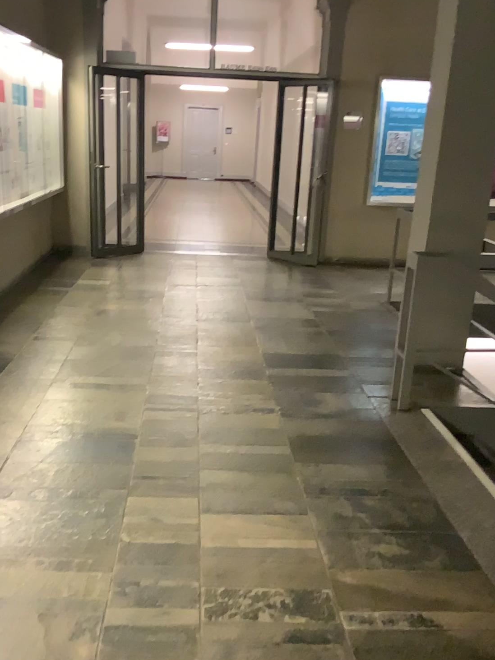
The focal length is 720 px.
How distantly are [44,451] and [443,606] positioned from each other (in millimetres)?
1945

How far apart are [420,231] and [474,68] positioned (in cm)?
102

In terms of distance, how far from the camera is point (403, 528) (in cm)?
290

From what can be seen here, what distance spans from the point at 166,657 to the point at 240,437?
1675 mm

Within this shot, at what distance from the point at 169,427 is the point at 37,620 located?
1632 mm

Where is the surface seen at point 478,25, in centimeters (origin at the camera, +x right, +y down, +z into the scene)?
(140, -185, 448)

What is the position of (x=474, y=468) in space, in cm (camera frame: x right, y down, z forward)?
(117, 71, 370)

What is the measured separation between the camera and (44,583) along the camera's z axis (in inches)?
94.0

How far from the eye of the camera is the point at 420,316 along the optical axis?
15.5 feet

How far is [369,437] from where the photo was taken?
3.81 m

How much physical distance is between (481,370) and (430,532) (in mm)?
2177

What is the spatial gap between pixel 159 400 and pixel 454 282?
6.80ft

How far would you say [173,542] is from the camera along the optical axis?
268 centimetres

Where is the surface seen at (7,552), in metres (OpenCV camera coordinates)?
(-0.87, 0.81, 2.55)

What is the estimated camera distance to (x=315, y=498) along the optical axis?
3101 mm

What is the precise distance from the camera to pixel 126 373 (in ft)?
15.0

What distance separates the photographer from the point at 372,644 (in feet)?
7.20

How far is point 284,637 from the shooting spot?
220cm
